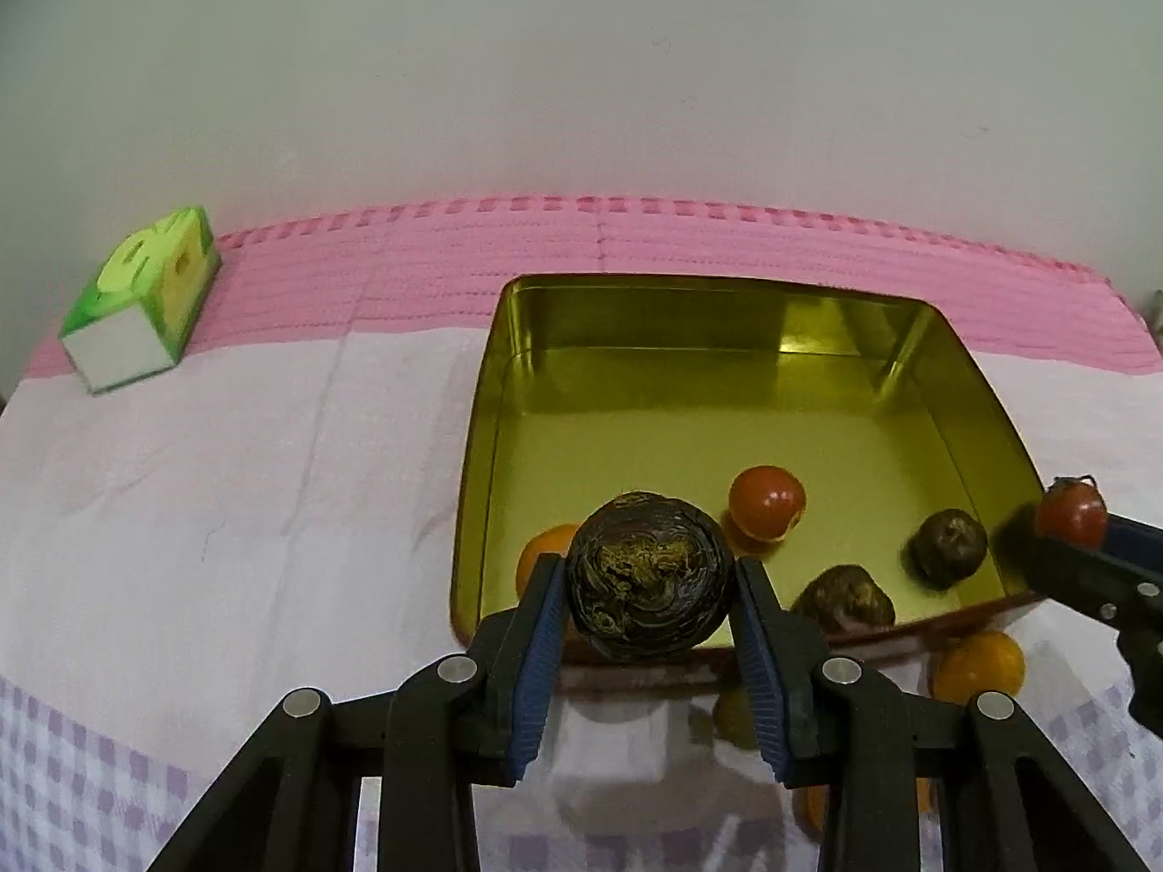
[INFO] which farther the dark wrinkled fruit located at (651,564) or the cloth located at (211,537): The cloth.
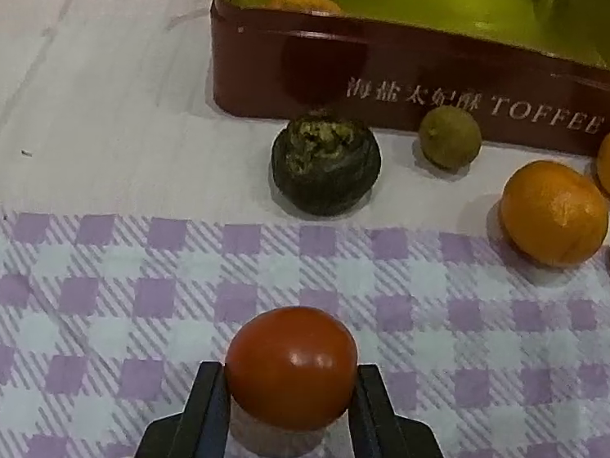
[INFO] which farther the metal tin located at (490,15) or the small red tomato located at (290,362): The metal tin.
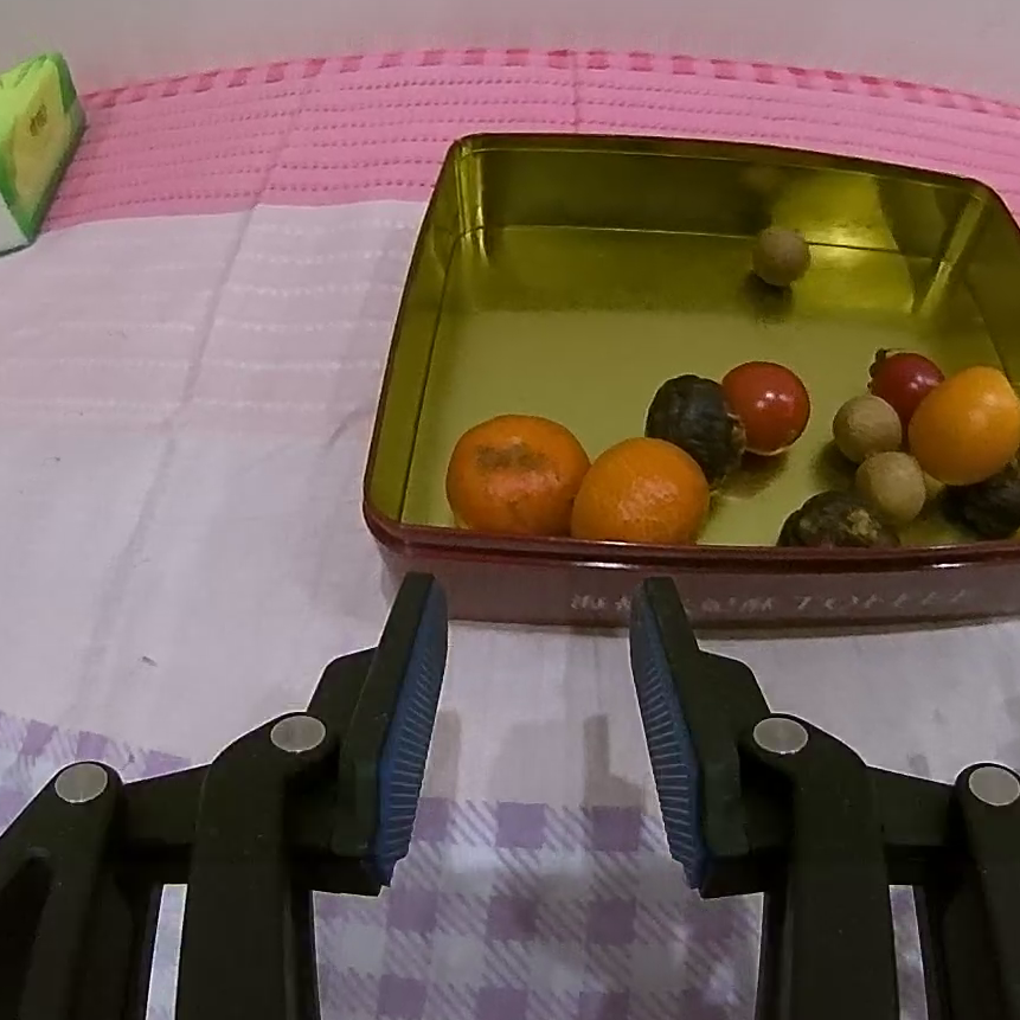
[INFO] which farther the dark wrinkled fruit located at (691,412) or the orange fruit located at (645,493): The dark wrinkled fruit.
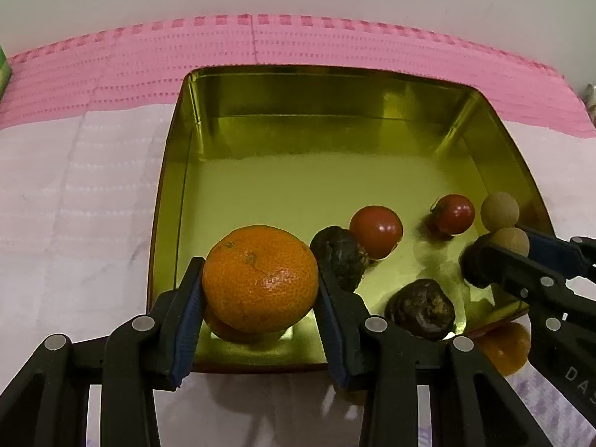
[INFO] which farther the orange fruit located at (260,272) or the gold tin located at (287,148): The gold tin.
